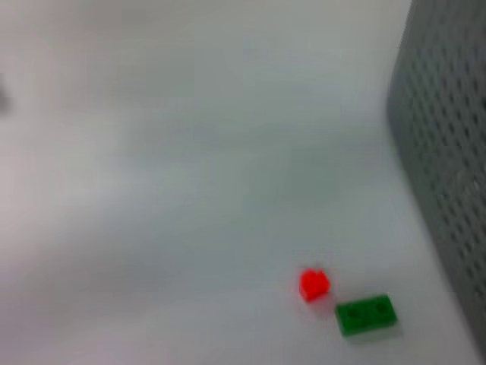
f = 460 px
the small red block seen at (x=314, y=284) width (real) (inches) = 0.7
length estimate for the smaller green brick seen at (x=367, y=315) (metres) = 0.034
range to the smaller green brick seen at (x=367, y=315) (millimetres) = 274
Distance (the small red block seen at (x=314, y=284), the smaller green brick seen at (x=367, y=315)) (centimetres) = 3.5
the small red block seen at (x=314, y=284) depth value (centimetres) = 28.1
